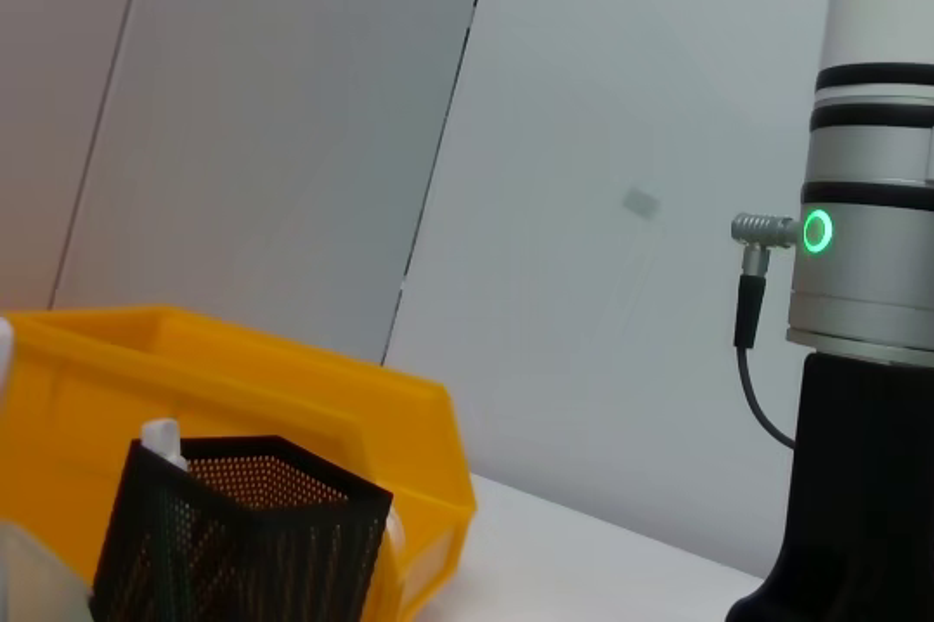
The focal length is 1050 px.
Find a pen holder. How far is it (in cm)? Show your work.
Location: (234, 527)
Edges: (108, 525), (383, 536)
Apparent size = sqrt((383 - 108)^2 + (536 - 525)^2) = 275 px
Actual size ≈ 9.8 cm
Distance = focal length * actual size / apparent size = 1050 * 9.8 / 275 = 37.4 cm
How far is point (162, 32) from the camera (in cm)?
61.7
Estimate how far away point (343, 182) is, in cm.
83.7
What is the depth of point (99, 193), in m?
0.602
